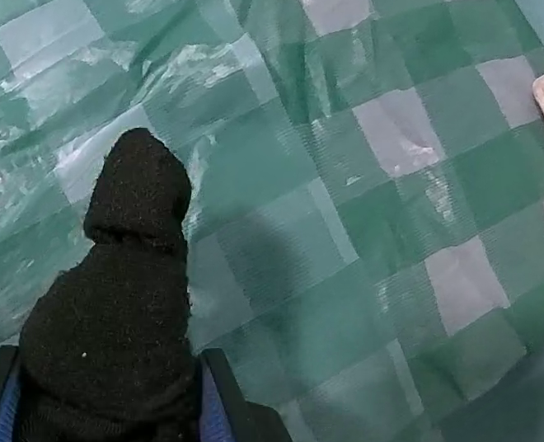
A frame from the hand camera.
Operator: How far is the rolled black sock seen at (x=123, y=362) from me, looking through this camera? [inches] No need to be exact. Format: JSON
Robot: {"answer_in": 4}
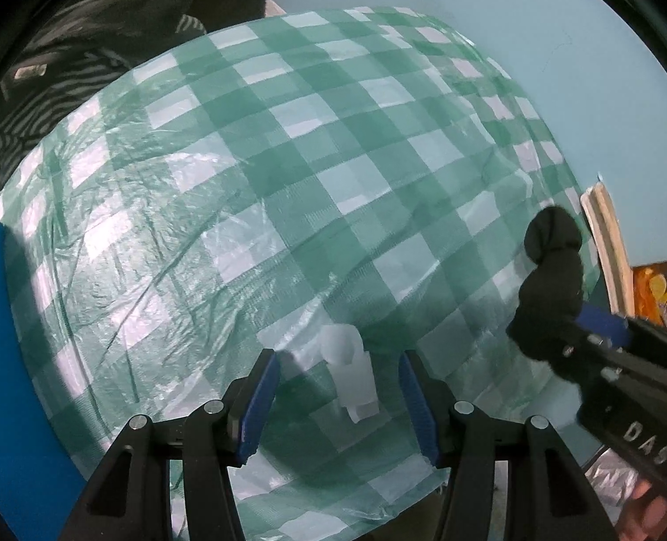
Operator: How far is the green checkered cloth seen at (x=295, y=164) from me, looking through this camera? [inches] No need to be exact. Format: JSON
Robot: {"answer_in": 6}
